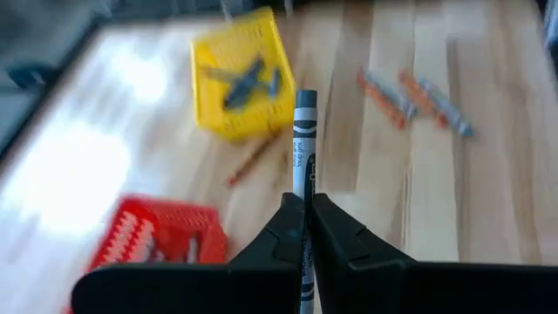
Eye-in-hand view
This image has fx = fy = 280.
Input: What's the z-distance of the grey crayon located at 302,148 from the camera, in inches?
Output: The grey crayon located at 302,148 lies at roughly 4.0 in from the camera.
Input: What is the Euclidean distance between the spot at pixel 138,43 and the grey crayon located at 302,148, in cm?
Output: The spot at pixel 138,43 and the grey crayon located at 302,148 sit about 54.3 cm from each other.
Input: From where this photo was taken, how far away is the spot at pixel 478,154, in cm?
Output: The depth of the spot at pixel 478,154 is 26.8 cm.
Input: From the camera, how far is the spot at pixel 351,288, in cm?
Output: The camera is separated from the spot at pixel 351,288 by 5.7 cm.
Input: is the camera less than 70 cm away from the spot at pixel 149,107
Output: yep
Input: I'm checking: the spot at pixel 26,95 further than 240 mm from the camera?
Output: yep
